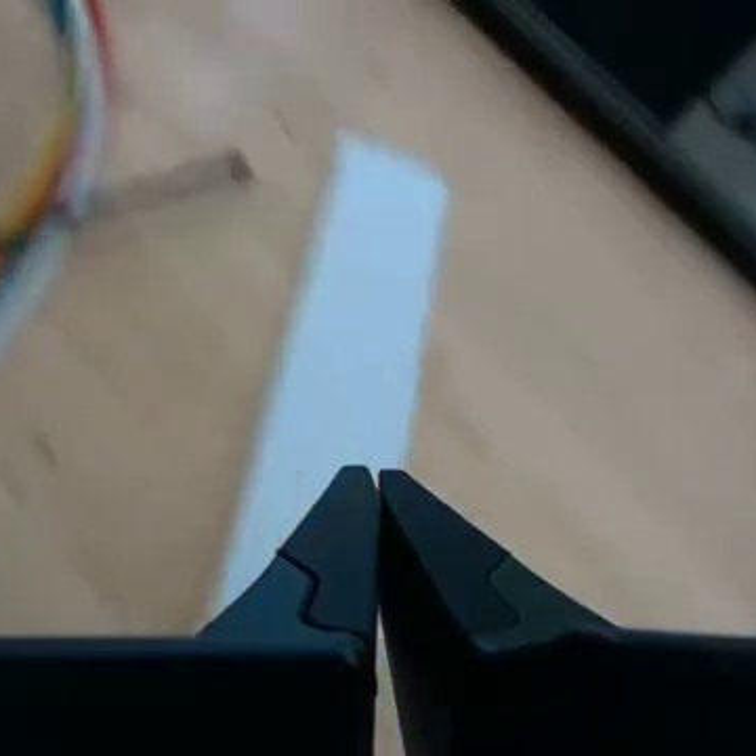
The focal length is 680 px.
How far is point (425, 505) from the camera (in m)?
0.088
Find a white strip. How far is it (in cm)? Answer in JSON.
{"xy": [347, 360], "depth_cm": 24.5}
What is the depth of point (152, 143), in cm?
26.6
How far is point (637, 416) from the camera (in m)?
0.283
